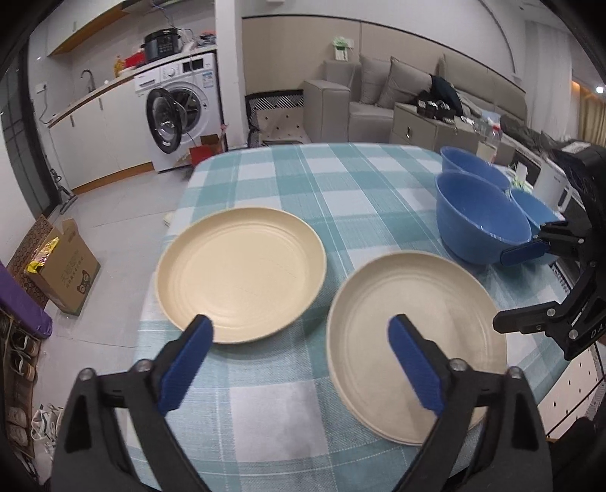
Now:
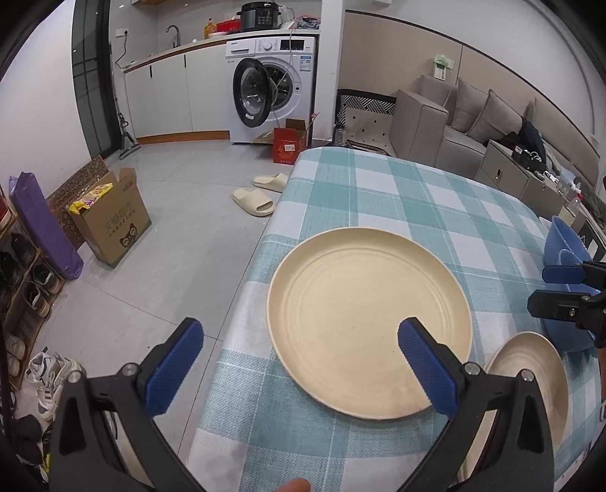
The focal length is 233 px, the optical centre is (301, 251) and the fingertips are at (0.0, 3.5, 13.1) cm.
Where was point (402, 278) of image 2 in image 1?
[264, 239]
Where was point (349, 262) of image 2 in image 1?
[219, 239]
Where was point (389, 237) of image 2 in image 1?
[250, 211]
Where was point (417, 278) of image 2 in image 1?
[277, 235]
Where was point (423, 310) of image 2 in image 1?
[283, 258]
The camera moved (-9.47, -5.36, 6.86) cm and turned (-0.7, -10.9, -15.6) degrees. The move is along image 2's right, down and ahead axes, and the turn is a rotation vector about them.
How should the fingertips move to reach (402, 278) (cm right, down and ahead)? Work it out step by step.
Same point in image 1: (264, 239)
Lens distortion: too large to triangulate
Estimated depth ≈ 23.4 cm
Right of the camera ≈ 10.9 cm
Down from the camera ≈ 2.9 cm
Offset = (right, down, depth) - fingertips = (10.9, 2.9, 23.4) - (0.0, 3.5, 13.1) = (10.9, -0.6, 10.3) cm
Would the fingertips close on that exact spot? no
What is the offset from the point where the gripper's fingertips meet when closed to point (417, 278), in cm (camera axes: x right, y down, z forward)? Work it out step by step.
Same point in image 1: (277, 235)
Lens distortion: too large to triangulate
Estimated depth ≈ 23.4 cm
Right of the camera ≈ 12.8 cm
Down from the camera ≈ 3.0 cm
Offset = (right, down, depth) - fingertips = (12.8, 3.0, 23.4) - (0.0, 3.5, 13.1) = (12.8, -0.5, 10.3) cm
Would the fingertips close on that exact spot? no
